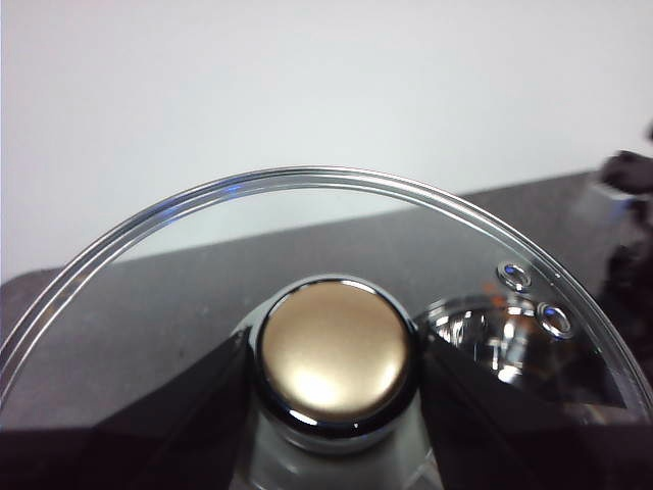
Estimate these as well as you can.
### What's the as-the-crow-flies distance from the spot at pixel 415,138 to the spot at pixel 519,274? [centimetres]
67.7 cm

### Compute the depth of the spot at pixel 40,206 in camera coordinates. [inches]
30.4 in

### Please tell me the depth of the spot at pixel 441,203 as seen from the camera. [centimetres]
21.6 cm

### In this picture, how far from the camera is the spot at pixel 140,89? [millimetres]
695 mm

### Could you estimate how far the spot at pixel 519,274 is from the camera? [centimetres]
20.0 cm

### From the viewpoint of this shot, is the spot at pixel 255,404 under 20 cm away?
yes

